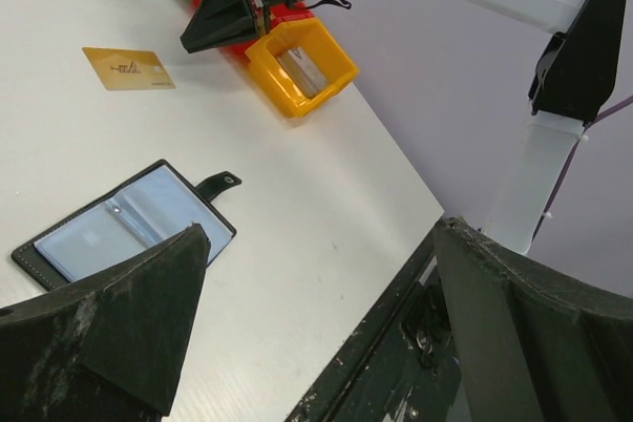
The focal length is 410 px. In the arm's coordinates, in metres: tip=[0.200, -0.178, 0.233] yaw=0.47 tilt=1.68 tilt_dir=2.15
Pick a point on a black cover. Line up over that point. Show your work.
Black cover: pixel (26, 256)
Going straight down, the gripper lands at: (88, 396)
Error right in the picture ≈ -0.074 m
Error up in the picture ≈ 0.067 m
Picture right, in the arm's axes = (cos(yaw), sin(yaw)) = (cos(0.47), sin(0.47)) = (0.892, 0.453)
Picture up, in the arm's axes = (-sin(yaw), cos(yaw)) = (-0.453, 0.892)
Move = error right · picture right + error up · picture up = -0.074 · (0.892, 0.453) + 0.067 · (-0.453, 0.892) = (-0.096, 0.026) m
New position = tip + move = (0.200, -0.178) + (-0.096, 0.026) = (0.104, -0.152) m
Length of the move = √((-0.096)² + 0.026²) = 0.099 m
Already lined up (within 0.02 m)? 0.099 ≥ 0.02, so no
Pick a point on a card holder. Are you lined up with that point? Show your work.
Card holder: pixel (148, 209)
Going straight down, the gripper lands at: (88, 396)
Error right in the picture ≈ -0.018 m, ignoring height (the point only appears right of the landing spot because of the viewpoint)
Error up in the picture ≈ 0.146 m
Picture right, in the arm's axes = (cos(yaw), sin(yaw)) = (cos(0.47), sin(0.47)) = (0.892, 0.453)
Picture up, in the arm's axes = (-sin(yaw), cos(yaw)) = (-0.453, 0.892)
Move = error right · picture right + error up · picture up = -0.018 · (0.892, 0.453) + 0.146 · (-0.453, 0.892) = (-0.082, 0.122) m
New position = tip + move = (0.200, -0.178) + (-0.082, 0.122) = (0.118, -0.056) m
Length of the move = √((-0.082)² + 0.122²) = 0.147 m
Lined up (within 0.02 m)? 0.147 ≥ 0.02, so no
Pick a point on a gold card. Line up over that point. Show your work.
Gold card: pixel (122, 69)
Going straight down, the gripper lands at: (88, 396)
Error right in the picture ≈ -0.102 m, ignoring height (the point only appears right of the landing spot because of the viewpoint)
Error up in the picture ≈ 0.292 m
Picture right, in the arm's axes = (cos(yaw), sin(yaw)) = (cos(0.47), sin(0.47)) = (0.892, 0.453)
Picture up, in the arm's axes = (-sin(yaw), cos(yaw)) = (-0.453, 0.892)
Move = error right · picture right + error up · picture up = -0.102 · (0.892, 0.453) + 0.292 · (-0.453, 0.892) = (-0.223, 0.214) m
New position = tip + move = (0.200, -0.178) + (-0.223, 0.214) = (-0.023, 0.036) m
Length of the move = √((-0.223)² + 0.214²) = 0.309 m
Already lined up (within 0.02 m)? 0.309 ≥ 0.02, so no
